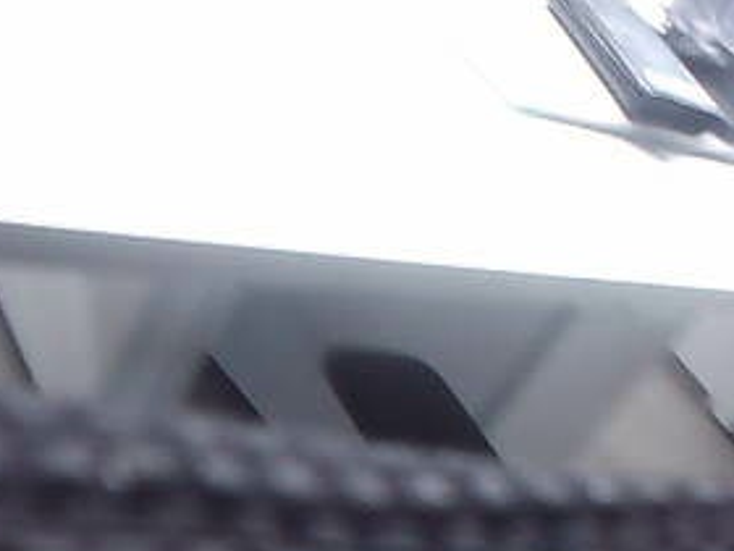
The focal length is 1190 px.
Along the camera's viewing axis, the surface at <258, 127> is 60.0cm out.
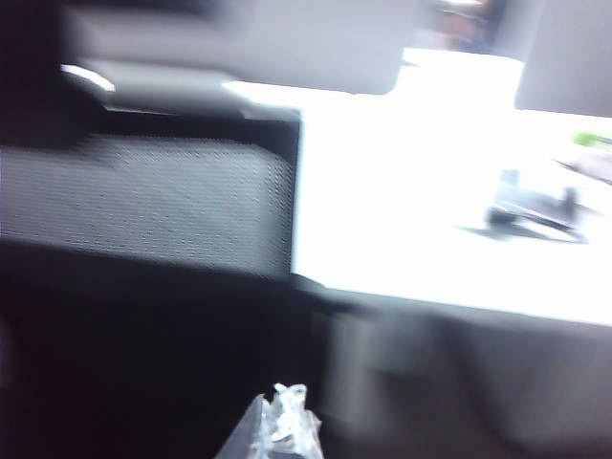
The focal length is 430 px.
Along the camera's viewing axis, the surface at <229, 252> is 44.6cm out.
